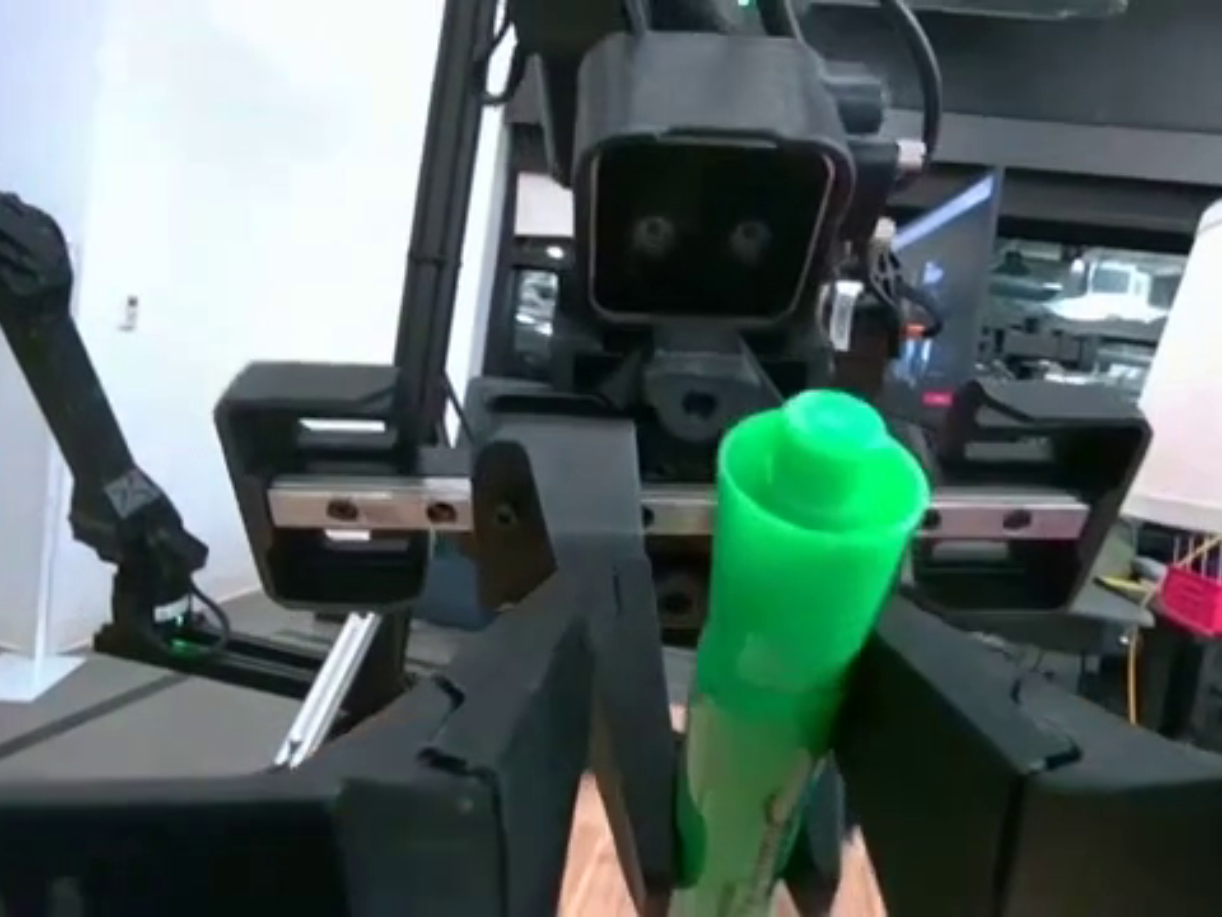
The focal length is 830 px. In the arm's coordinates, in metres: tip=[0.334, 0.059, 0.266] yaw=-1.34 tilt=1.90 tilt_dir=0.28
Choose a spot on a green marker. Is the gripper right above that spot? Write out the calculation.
Green marker: pixel (823, 485)
Spot straight below the gripper: (677, 819)
Gap right in the image ≈ 0.002 m
Gap up in the image ≈ -0.039 m (as if seen from straight overhead; perspective puts the point's pixel above the landing spot)
Image right, in the arm's axes = (cos(yaw), sin(yaw)) = (cos(-1.34), sin(-1.34)) = (0.229, -0.973)
Image up, in the arm's axes = (-sin(yaw), cos(yaw)) = (0.973, 0.229)
Move = gap right · image right + gap up · image up = 0.002 · (0.229, -0.973) + (-0.039) · (0.973, 0.229) = (-0.037, -0.011) m
Goal = tip + move = (0.334, 0.059) + (-0.037, -0.011) = (0.297, 0.048) m
Distance to move = √((-0.037)² + (-0.011)²) = 0.039 m
Lined up (within 0.02 m)? 0.039 ≥ 0.02, so no
